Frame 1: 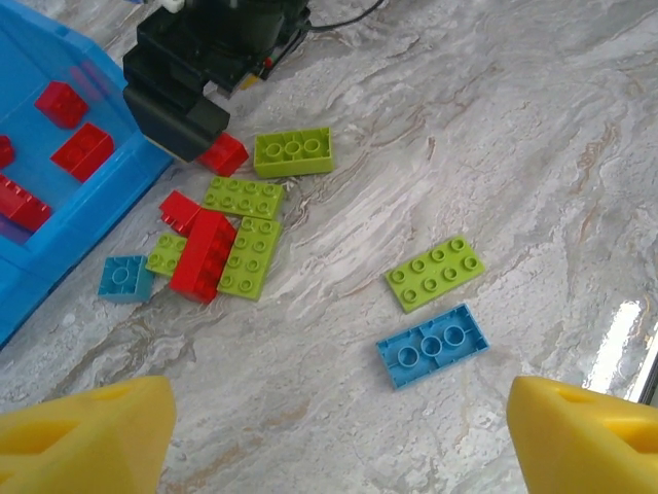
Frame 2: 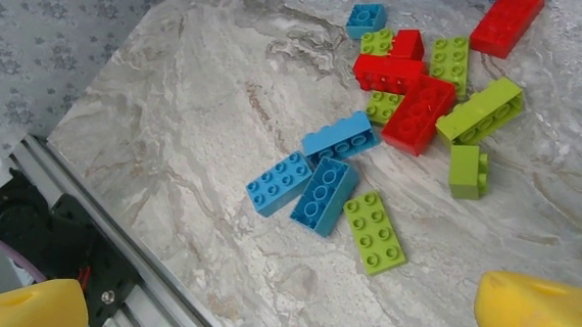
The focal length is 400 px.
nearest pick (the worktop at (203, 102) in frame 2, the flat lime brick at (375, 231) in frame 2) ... The flat lime brick
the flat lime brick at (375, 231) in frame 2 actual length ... 6.4 cm
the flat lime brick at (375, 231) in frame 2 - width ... 3.3 cm
